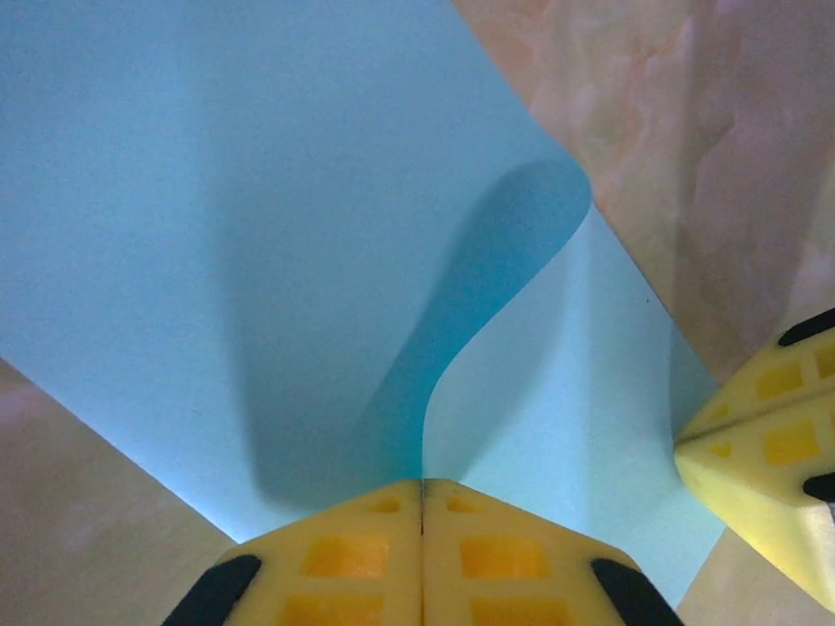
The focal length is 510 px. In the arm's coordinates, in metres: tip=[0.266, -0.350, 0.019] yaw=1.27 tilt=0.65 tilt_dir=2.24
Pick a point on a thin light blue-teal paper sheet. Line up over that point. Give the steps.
Thin light blue-teal paper sheet: at (291, 218)
Where the gripper would land: (413, 465)
Offset right in the image: about -0.024 m
Offset up in the image: about 0.046 m
Image right, in the arm's axes = (cos(yaw), sin(yaw)) = (cos(1.27), sin(1.27)) = (0.296, 0.955)
Image up, in the arm's axes = (-sin(yaw), cos(yaw)) = (-0.955, 0.296)
Move = offset right * image right + offset up * image up = -0.024 * (0.296, 0.955) + 0.046 * (-0.955, 0.296) = (-0.051, -0.009) m
Goal = tip + move = (0.266, -0.350) + (-0.051, -0.009) = (0.215, -0.359) m
Distance to move = sqrt((-0.051)^2 + (-0.009)^2) = 0.052 m
Lined up to begin with (within 0.02 m)? 0.052 >= 0.02, so no
